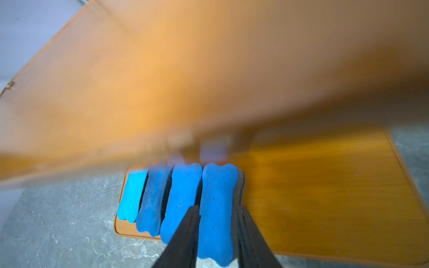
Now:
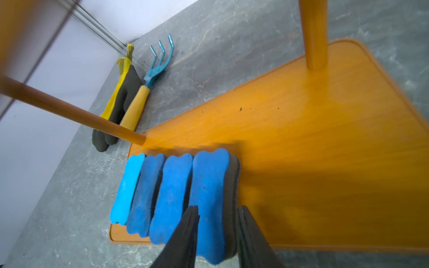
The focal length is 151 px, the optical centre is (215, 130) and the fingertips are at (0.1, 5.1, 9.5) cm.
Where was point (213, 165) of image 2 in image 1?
[222, 178]
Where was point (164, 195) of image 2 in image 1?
[174, 201]
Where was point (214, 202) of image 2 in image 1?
[223, 212]
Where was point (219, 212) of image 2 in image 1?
[228, 222]
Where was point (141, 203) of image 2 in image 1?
[151, 204]
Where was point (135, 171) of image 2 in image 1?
[141, 172]
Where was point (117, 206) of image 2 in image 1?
[124, 203]
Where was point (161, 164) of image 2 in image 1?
[170, 169]
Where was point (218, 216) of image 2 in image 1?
[227, 225]
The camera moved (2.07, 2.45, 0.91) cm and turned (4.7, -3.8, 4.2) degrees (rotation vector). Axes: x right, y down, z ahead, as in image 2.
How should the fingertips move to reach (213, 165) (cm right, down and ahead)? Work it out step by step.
Match in image 1: (222, 178)
Lens distortion: small
With the camera's turn undone = (222, 178) rotated by (-4.7, 3.8, -4.2) degrees = (237, 191)
Disparity in y = 191 - 165 = 26 px
Pixels from centre = 191 - 130 = 61 px
Depth = (focal length * move down - pixels from centre * move ahead) / disparity = (151 * 2.45 - 61 * 0.91) / 26 = (369.95 - 55.51) / 26 = 314.44 / 26 = 12.1 cm
Right of the camera ≈ -0.1 cm
Down from the camera ≈ 2.6 cm
From the fingertips = (right, down, depth) - fingertips = (-0.1, 2.6, 12.1) - (0.1, 5.1, 9.5) = (-0.2, -2.5, 2.6) cm
Would closing now pinch that exact spot? no
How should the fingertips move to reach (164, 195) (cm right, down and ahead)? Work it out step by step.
Match in image 1: (174, 201)
Lens distortion: small
With the camera's turn undone = (174, 201) rotated by (-4.7, 3.8, -4.2) degrees = (189, 218)
Disparity in x = 189 - 164 = 25 px
Pixels from centre = 189 - 215 = -26 px
Depth = (focal length * move right - pixels from centre * move ahead) / disparity = (151 * 2.07 - (-26) * 0.91) / 25 = (312.57 - (-23.66)) / 25 = 336.23 / 25 = 13.4 cm
Right of the camera ≈ -4.6 cm
Down from the camera ≈ 5.5 cm
From the fingertips = (right, down, depth) - fingertips = (-4.6, 5.5, 13.4) - (0.1, 5.1, 9.5) = (-4.7, 0.4, 3.9) cm
Would closing now pinch that exact spot? no
